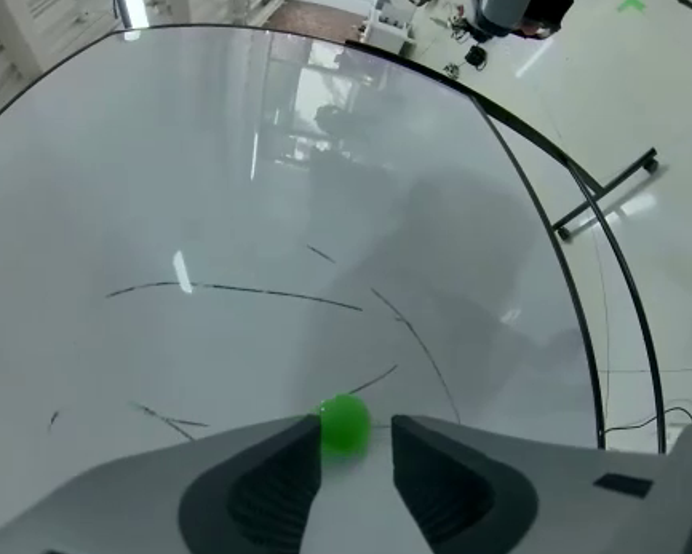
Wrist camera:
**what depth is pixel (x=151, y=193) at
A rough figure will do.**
About 16 centimeters.

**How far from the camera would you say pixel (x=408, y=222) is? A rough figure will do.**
Around 20 centimeters.

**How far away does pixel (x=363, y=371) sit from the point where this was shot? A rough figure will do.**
The depth is 14 centimeters.

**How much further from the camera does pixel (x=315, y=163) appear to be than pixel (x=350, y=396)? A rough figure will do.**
by 9 centimeters

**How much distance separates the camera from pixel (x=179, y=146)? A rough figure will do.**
18 centimeters, roughly.

